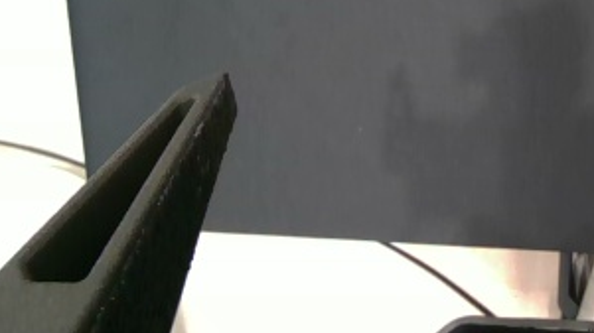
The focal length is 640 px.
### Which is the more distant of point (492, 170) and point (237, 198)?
Point (237, 198)

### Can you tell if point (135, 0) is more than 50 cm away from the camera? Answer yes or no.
No

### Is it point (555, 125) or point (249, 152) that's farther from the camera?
Point (249, 152)

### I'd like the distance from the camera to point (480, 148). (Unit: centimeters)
31.2 cm

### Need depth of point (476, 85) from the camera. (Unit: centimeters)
30.4 cm

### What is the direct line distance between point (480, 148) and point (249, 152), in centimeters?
12.3 cm

